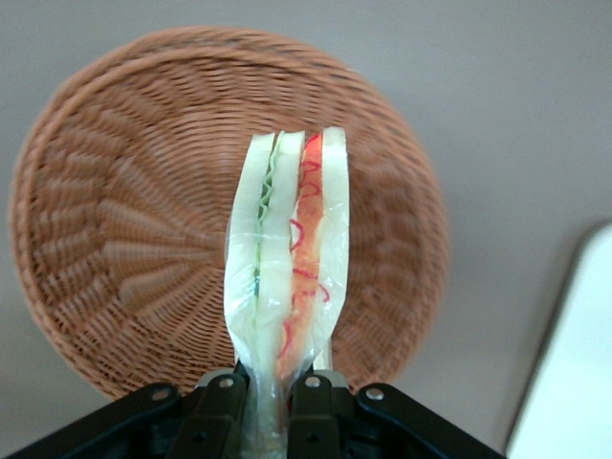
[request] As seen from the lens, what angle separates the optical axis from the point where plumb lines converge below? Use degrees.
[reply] 15
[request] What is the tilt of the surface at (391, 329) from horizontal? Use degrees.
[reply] 61
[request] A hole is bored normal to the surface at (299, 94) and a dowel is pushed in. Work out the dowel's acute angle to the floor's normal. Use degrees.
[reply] 64
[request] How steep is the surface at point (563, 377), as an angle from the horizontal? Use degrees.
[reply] 1
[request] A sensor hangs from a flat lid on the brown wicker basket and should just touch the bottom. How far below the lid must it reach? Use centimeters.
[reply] 5.1
